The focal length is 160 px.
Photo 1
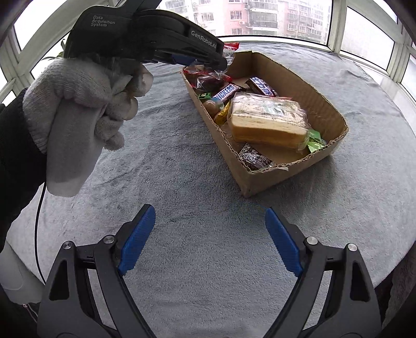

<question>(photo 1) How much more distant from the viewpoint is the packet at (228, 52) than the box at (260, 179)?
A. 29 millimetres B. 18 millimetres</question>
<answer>A</answer>
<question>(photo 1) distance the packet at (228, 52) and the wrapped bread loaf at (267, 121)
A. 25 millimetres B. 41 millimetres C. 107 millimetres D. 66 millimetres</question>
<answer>C</answer>
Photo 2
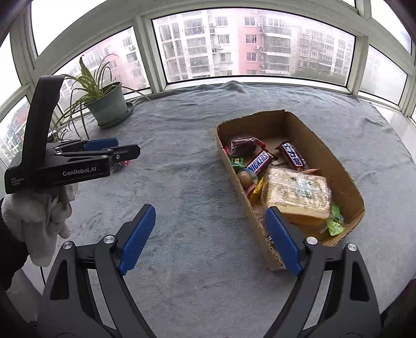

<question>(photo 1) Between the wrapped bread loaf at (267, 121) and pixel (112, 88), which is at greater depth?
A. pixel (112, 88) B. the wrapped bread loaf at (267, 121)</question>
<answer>B</answer>
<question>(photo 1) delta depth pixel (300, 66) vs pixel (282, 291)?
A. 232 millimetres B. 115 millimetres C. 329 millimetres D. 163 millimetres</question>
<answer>A</answer>
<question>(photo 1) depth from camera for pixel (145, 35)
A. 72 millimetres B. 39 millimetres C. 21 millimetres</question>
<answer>A</answer>
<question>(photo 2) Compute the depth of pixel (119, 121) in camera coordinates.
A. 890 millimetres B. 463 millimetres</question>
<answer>B</answer>
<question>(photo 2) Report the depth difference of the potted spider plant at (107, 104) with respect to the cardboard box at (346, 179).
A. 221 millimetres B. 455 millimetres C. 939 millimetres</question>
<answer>A</answer>
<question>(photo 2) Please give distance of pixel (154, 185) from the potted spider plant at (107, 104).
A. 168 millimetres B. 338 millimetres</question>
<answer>B</answer>
